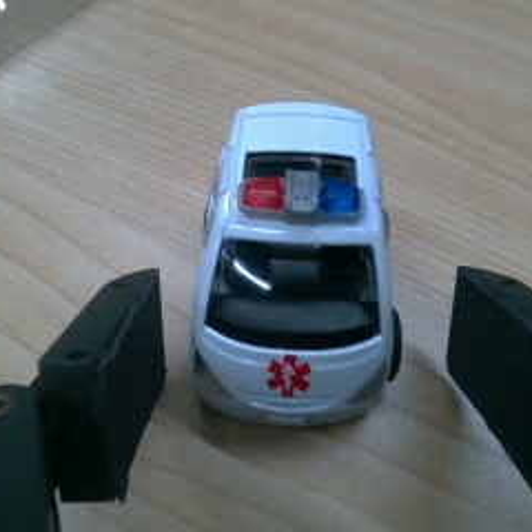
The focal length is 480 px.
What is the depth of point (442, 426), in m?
0.104
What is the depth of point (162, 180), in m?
0.140
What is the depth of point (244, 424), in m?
0.103
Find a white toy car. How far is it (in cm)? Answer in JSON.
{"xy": [295, 320], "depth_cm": 8.0}
